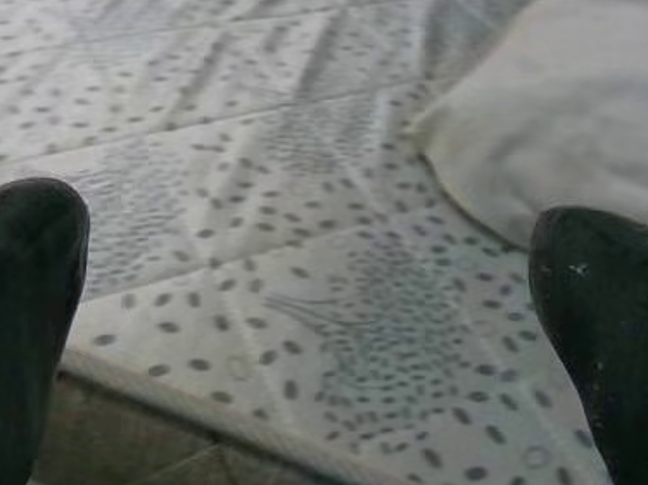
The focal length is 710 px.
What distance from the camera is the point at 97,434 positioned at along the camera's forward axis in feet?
0.926

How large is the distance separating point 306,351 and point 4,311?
23.9 cm

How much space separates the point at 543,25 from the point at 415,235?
123mm

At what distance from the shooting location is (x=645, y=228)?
0.089m

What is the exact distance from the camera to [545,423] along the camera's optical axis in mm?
304

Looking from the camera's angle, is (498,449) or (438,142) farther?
(438,142)

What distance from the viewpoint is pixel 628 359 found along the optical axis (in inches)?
3.25

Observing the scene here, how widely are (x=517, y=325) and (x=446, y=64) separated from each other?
0.214 m

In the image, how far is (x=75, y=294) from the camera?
96 mm

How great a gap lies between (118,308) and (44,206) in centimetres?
22.4

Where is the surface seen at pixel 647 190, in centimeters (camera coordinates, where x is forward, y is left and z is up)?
(30.1, -13.3, 2.2)

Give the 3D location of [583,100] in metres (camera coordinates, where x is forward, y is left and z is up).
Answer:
(0.319, -0.116, 0.064)

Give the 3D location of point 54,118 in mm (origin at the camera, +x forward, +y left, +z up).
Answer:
(377, 150, 69)

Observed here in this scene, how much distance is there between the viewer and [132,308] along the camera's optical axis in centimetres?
30.3

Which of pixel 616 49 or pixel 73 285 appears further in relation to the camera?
pixel 616 49

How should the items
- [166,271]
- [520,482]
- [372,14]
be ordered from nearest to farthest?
1. [520,482]
2. [166,271]
3. [372,14]

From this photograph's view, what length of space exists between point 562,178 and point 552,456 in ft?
0.392

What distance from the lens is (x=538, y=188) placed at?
33.6 cm

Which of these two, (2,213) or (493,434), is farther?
(493,434)

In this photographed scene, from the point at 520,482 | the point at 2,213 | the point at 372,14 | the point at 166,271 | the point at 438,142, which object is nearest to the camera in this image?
the point at 2,213

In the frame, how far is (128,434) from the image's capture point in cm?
28.0

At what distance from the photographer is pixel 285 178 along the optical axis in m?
0.375

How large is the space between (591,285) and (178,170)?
30.0cm
